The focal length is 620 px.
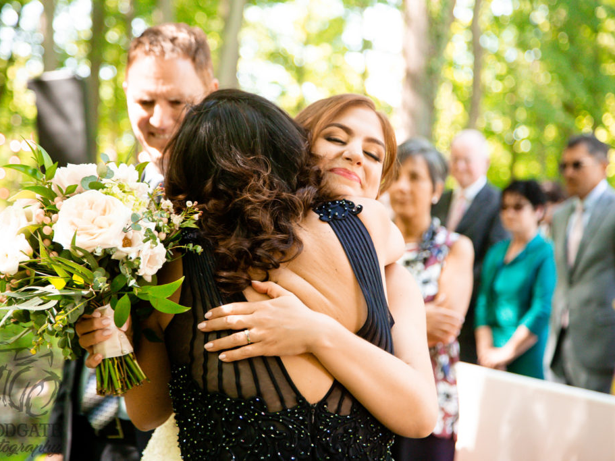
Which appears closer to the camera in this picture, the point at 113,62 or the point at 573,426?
the point at 573,426

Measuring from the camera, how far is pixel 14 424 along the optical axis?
115 inches

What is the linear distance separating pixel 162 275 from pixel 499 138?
857 inches

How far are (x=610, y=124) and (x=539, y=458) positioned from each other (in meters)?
20.7

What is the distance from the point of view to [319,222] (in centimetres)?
198

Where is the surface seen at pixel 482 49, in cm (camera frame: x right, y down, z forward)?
(439, -455, 1551)

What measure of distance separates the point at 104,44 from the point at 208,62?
1632cm

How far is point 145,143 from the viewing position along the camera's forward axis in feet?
10.7

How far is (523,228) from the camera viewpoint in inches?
220

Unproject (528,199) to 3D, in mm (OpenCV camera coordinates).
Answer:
(2081, -293, 5825)

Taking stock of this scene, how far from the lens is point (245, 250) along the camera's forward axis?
1.85 meters

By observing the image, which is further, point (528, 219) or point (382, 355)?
point (528, 219)

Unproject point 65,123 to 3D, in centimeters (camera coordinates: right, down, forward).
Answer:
(-199, -88, 505)

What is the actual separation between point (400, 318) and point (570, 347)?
179 inches

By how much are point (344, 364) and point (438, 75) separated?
7076 mm

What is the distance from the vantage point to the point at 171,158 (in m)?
2.08

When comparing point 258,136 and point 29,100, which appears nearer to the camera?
point 258,136

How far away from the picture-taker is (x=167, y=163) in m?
2.12

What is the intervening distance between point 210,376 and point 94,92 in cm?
1517

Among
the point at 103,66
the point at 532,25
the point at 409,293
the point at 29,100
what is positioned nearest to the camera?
the point at 409,293

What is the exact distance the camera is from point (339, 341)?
1850mm

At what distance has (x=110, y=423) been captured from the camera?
116 inches

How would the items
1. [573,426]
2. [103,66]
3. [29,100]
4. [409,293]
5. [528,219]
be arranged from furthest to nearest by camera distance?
[29,100] > [103,66] > [528,219] > [573,426] > [409,293]
